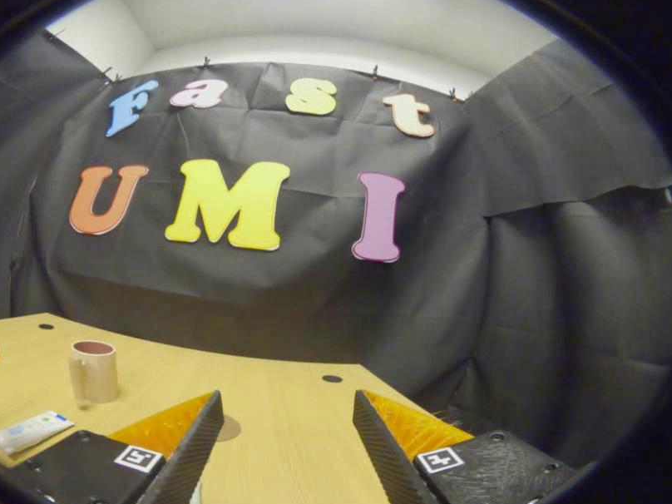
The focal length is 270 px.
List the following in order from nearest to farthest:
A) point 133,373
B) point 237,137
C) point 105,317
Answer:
point 133,373 → point 105,317 → point 237,137

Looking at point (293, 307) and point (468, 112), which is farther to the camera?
point (468, 112)

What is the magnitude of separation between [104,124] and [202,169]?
68.8 centimetres

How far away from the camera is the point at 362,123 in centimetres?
88.7

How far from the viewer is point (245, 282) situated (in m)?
0.707

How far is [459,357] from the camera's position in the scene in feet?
2.512

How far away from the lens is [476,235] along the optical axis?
0.805 metres

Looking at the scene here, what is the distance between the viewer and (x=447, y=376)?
760 millimetres

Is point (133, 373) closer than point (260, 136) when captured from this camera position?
Yes

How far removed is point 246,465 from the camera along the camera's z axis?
215 millimetres

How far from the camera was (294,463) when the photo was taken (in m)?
0.240

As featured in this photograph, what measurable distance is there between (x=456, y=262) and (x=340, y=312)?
0.411m

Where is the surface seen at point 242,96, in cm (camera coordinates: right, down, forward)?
(-33.6, -72.3, 85.0)

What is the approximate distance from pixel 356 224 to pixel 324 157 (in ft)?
0.940

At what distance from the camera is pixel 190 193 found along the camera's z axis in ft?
2.392

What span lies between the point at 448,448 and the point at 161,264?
82.0cm

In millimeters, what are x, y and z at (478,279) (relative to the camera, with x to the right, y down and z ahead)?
(474, 87, 783)

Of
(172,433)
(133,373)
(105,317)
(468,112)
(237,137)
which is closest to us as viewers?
(172,433)

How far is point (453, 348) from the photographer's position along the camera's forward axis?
767 millimetres

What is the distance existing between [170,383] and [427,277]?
759mm

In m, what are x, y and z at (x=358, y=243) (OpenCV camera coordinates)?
(0.062, -0.028, 0.739)

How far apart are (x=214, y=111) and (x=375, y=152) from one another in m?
0.621

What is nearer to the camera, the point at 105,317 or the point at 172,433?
the point at 172,433
